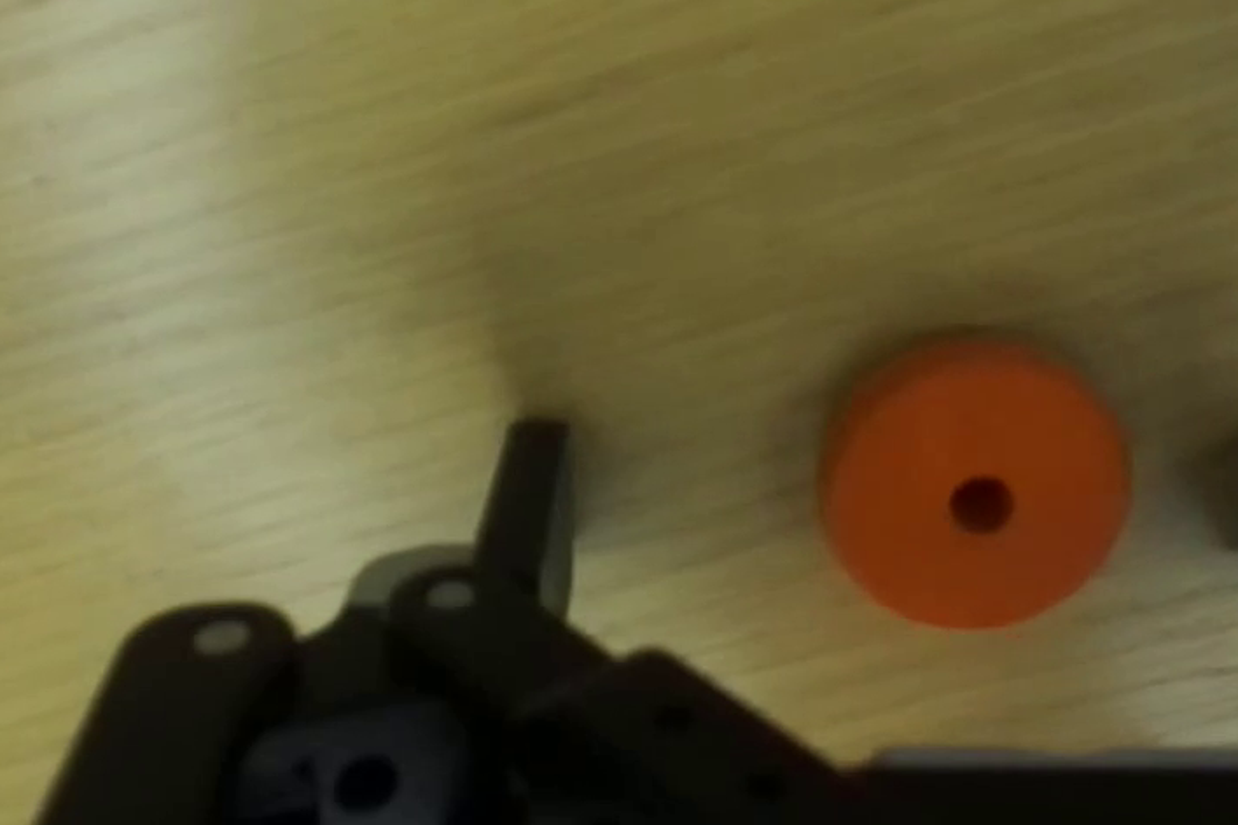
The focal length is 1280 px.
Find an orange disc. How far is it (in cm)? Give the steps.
Location: (976, 453)
Opposite edges: (838, 418), (1107, 552)
Size in pixels = sqrt((1107 - 838)^2 + (552 - 418)^2) = 301 px
True size: about 3.6 cm
Depth = focal length * true size / size in pixels = 1280 * 3.6 / 301 = 15.3 cm
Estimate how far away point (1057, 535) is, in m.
0.15
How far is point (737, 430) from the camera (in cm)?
15.9
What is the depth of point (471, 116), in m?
0.14
